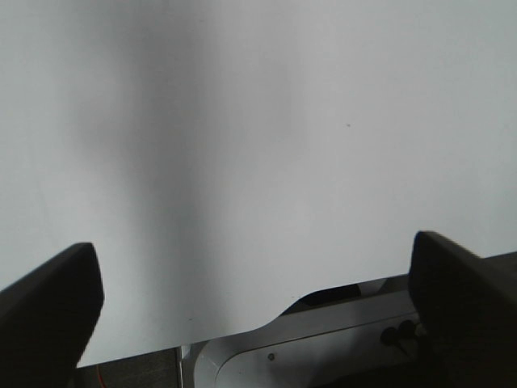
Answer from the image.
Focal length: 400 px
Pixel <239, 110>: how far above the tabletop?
0.0 cm
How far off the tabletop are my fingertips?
14.9 cm
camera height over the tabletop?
25.3 cm
